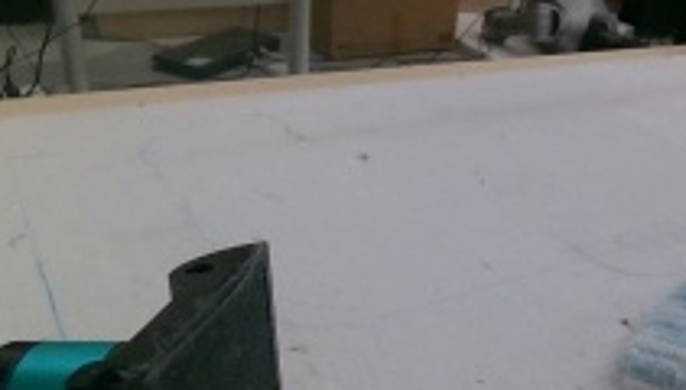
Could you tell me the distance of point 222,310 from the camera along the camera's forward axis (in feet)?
0.27

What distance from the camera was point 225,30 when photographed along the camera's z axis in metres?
2.53

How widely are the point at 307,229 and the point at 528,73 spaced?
10.40 inches

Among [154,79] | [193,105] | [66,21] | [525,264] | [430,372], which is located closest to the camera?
[430,372]

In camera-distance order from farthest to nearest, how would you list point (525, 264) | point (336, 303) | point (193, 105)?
point (193, 105), point (525, 264), point (336, 303)

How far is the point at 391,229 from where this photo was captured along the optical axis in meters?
0.29

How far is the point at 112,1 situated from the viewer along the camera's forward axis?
1866 mm

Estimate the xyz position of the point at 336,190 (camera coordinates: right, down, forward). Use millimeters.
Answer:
(-2, -2, 318)

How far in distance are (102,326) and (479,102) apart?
0.886 feet

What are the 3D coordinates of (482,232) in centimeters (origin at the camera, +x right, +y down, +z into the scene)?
(5.9, 1.6, 29.1)

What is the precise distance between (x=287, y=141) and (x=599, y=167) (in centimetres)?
15.9

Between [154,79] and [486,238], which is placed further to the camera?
[154,79]

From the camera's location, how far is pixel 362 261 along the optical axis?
0.27m

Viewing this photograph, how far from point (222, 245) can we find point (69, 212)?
6.3 cm

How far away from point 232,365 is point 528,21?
274.4 centimetres

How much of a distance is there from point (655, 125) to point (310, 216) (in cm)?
24.1

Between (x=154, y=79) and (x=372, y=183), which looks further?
(x=154, y=79)

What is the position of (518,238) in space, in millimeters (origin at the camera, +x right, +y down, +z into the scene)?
(73, 18, 288)

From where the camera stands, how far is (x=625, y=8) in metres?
2.84

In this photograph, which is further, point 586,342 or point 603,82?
point 603,82

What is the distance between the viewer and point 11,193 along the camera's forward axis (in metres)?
0.30

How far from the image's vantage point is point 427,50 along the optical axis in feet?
8.73

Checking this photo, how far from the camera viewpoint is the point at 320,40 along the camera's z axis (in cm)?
256.5
